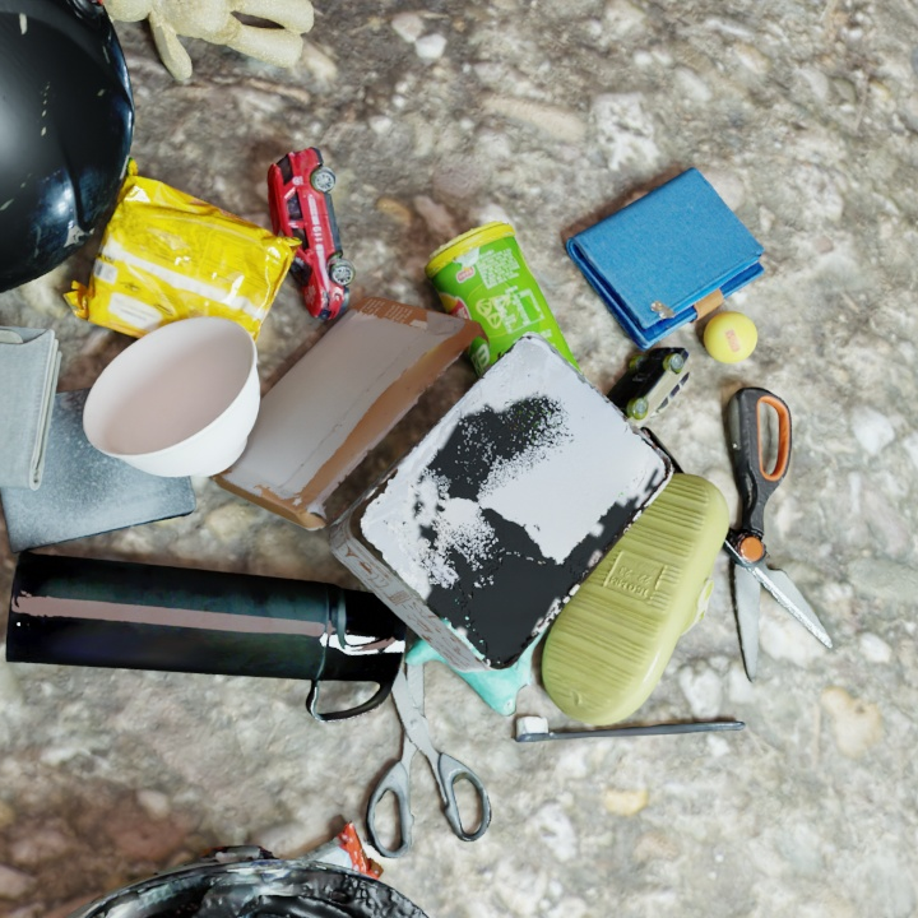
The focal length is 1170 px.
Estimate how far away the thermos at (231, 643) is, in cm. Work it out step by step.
Edges: (12, 592), (401, 665)
Physical span across the line of sight ≈ 25.0 cm
Apparent span = √((401 - 12)² + (665 - 592)²) = 396 px
Depth = focal length · physical span / apparent span = 1170 · 25.0 / 396 = 73.9 cm
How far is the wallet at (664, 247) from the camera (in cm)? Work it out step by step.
Edges: (603, 301), (730, 208)
Physical span across the line of sight ≈ 12.2 cm
Apparent span = √((730 - 603)² + (301 - 208)²) = 157 px
Depth = focal length · physical span / apparent span = 1170 · 12.2 / 157 = 90.9 cm
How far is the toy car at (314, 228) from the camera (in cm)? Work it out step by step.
Edges: (293, 151), (327, 320)
Physical span across the line of sight ≈ 12.1 cm
Apparent span = √((327 - 293)² + (320 - 151)²) = 172 px
Depth = focal length · physical span / apparent span = 1170 · 12.1 / 172 = 82.3 cm
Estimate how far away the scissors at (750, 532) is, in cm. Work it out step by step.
Edges: (766, 389), (809, 633)
Physical span across the line of sight ≈ 18.9 cm
Apparent span = √((809 - 766)² + (633 - 389)²) = 248 px
Depth = focal length · physical span / apparent span = 1170 · 18.9 / 248 = 89.2 cm
